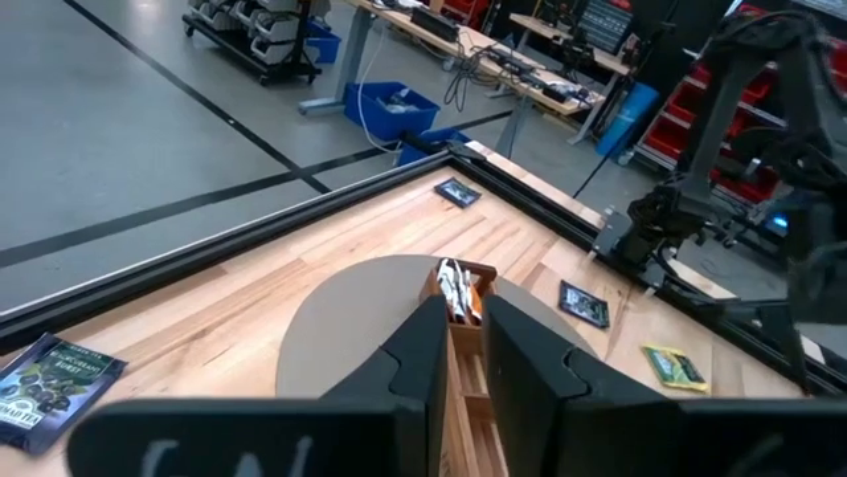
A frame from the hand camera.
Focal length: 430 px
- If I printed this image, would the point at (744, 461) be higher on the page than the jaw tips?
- No.
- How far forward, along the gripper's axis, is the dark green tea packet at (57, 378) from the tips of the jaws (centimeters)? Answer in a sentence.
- In the gripper's forward direction, the gap from the tips to the dark green tea packet at (57, 378) measures 15.7 cm.
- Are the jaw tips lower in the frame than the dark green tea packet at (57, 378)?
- No.
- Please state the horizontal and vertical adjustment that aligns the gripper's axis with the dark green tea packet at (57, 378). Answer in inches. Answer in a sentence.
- To center the dark green tea packet at (57, 378) on the tool axis, the gripper moves 10.9 in to the left and 5.6 in down.
